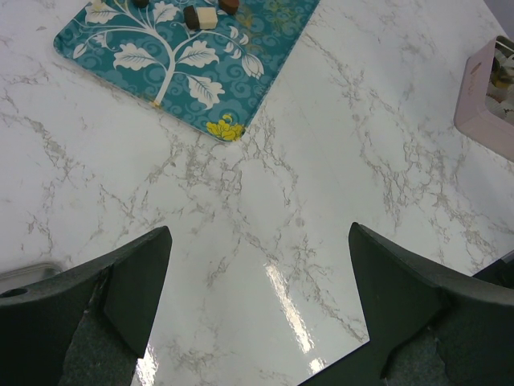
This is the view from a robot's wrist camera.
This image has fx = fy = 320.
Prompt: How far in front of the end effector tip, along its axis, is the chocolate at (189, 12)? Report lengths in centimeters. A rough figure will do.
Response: 40 cm

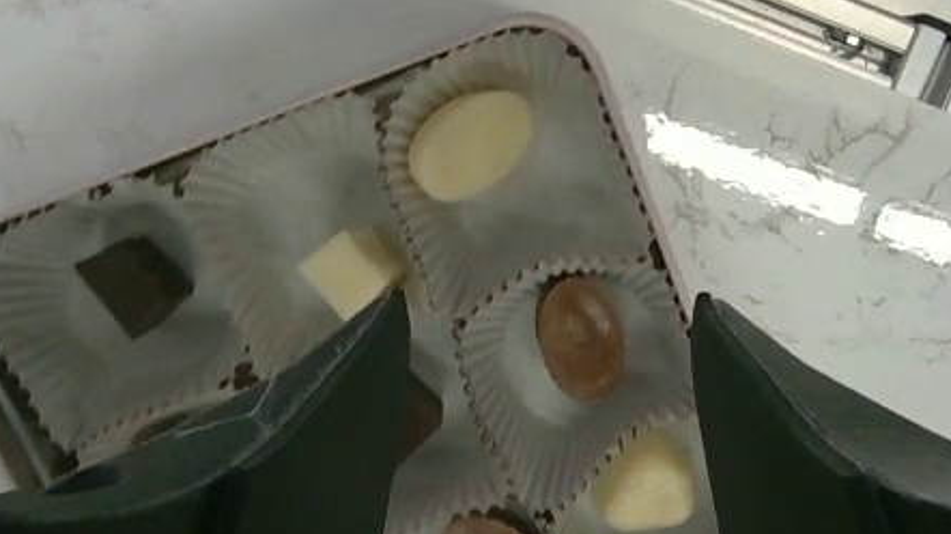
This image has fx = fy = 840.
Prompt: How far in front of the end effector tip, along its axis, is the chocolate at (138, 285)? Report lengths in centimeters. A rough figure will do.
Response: 5 cm

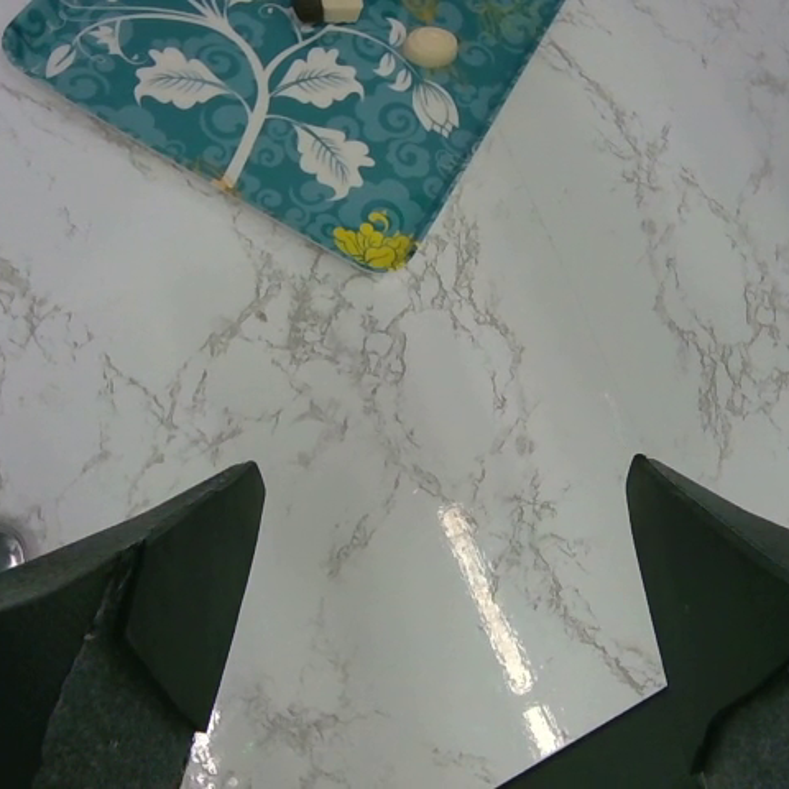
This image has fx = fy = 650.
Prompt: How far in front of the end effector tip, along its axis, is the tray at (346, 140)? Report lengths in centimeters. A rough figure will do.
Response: 31 cm

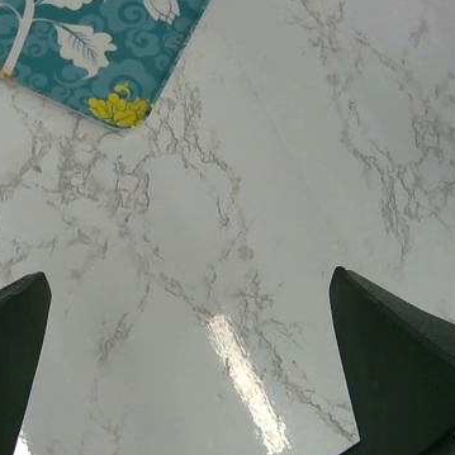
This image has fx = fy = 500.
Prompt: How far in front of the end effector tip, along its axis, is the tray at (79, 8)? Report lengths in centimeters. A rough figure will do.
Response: 33 cm

